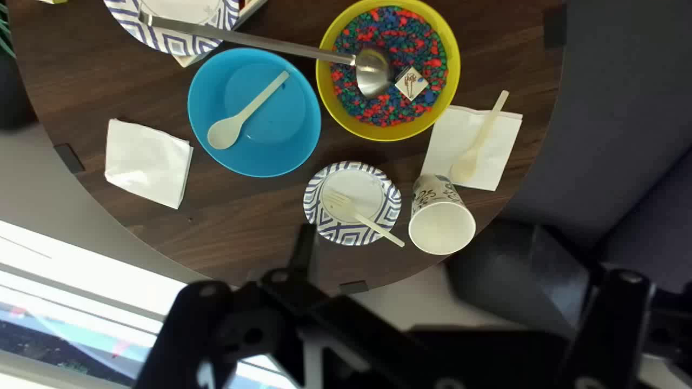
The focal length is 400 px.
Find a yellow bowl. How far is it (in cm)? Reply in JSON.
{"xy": [385, 134], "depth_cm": 53.3}
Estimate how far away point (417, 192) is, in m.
0.59
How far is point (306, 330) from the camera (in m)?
0.10
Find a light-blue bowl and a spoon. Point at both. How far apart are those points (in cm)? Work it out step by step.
Light-blue bowl: at (274, 145), depth ≈ 59.6 cm
Spoon: at (224, 130), depth ≈ 55.9 cm
Gap across the image ≈ 6.6 cm
Depth gap = 59.6 - 55.9 = 3.7 cm
Distance = √(gap across the image² + depth gap²) = √(6.6² + 3.7²) = 7.6 cm
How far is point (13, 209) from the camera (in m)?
0.98
